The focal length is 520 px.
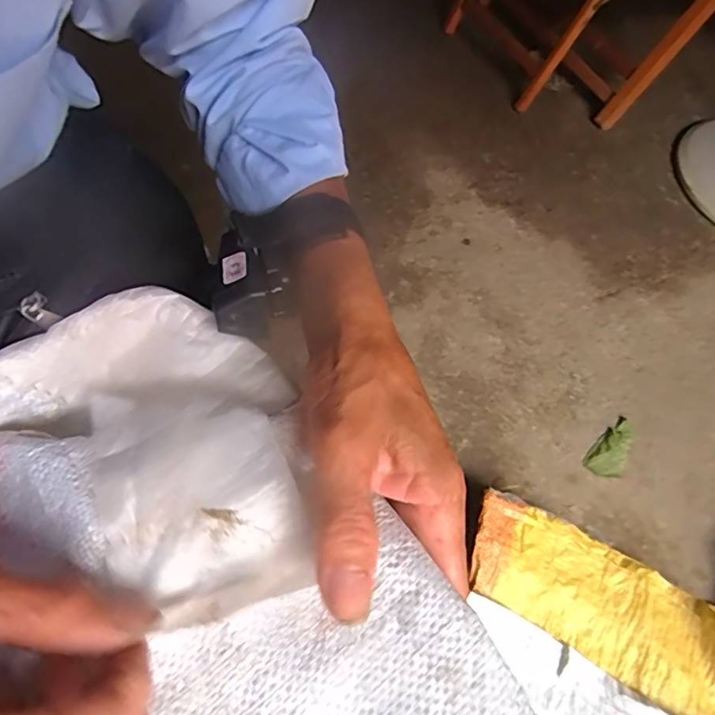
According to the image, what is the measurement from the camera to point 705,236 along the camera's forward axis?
940 millimetres

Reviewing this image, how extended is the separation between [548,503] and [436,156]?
27.20 inches

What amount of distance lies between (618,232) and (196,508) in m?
0.953

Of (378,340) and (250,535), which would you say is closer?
(250,535)

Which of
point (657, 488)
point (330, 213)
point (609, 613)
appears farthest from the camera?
point (657, 488)

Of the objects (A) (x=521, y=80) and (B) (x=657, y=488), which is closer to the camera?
(B) (x=657, y=488)

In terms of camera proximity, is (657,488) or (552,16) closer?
(657,488)

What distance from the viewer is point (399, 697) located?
19.1 centimetres

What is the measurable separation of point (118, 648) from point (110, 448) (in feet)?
0.285

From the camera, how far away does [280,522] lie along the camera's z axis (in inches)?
8.74

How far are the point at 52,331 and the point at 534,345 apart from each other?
0.686 metres

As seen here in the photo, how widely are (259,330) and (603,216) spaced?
89.6cm

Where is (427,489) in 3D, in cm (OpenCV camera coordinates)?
(2.9, 5.4, 21.6)

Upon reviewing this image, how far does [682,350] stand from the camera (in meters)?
0.804

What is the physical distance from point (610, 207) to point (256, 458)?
0.975 metres

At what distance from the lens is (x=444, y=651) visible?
0.635 ft

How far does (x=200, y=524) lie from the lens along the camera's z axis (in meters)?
0.213

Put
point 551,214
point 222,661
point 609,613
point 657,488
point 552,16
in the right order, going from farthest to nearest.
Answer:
point 552,16 → point 551,214 → point 657,488 → point 609,613 → point 222,661

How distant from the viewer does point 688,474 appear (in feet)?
2.349

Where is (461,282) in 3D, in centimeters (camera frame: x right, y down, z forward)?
(17.3, -12.5, 86.2)

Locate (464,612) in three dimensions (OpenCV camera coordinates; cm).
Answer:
(4.0, 9.7, 19.9)

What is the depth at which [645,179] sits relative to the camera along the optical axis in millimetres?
1005

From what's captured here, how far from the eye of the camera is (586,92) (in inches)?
43.21
